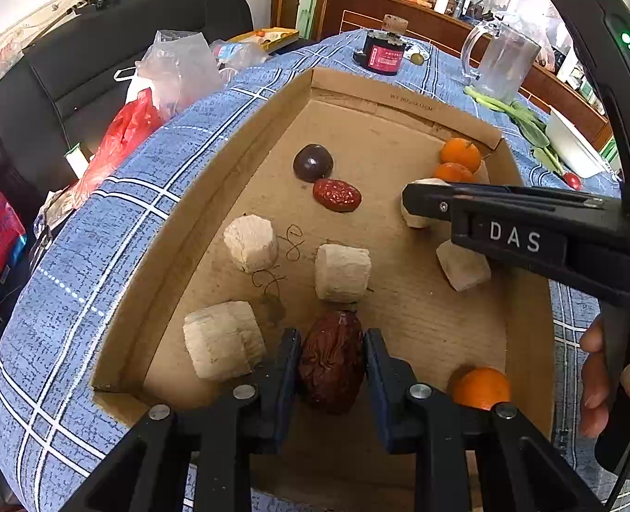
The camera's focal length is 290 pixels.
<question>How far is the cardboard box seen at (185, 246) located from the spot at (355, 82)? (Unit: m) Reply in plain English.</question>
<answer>~0.214 m</answer>
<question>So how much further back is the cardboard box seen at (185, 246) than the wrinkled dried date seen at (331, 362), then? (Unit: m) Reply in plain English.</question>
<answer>Something like 0.038 m.</answer>
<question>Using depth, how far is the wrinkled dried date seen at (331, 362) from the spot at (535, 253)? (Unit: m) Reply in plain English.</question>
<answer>I get 0.077 m.</answer>
